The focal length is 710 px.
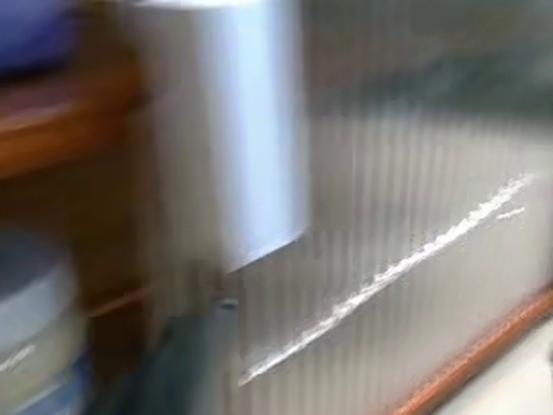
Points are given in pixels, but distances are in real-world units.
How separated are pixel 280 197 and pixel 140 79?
4.2 centimetres

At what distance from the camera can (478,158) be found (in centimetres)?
27.2

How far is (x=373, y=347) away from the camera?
0.837 feet

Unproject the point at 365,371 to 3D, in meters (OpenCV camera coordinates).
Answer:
(0.033, 0.061, 0.259)

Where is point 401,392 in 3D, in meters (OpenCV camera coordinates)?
(0.052, 0.078, 0.287)

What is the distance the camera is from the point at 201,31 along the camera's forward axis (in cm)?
15.5

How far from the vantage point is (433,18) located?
0.749ft

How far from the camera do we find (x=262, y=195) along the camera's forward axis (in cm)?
17.3

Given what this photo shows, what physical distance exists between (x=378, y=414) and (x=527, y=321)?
11.9cm

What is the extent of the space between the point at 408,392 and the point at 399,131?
122mm

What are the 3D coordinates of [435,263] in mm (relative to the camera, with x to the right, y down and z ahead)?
(63, 22, 274)

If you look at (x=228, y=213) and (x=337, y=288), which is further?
(x=337, y=288)

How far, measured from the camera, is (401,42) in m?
0.219

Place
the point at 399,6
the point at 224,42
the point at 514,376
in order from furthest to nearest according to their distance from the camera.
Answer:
the point at 514,376, the point at 399,6, the point at 224,42

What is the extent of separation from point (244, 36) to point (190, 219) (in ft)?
0.147

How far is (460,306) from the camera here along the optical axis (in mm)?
301

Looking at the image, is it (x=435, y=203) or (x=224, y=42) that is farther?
(x=435, y=203)

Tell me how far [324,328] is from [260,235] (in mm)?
71

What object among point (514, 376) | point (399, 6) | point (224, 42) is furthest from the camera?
point (514, 376)

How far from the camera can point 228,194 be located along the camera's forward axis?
16.9 cm

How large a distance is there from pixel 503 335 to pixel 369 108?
0.572ft

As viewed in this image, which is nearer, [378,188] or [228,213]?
[228,213]

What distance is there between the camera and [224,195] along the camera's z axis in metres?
0.169
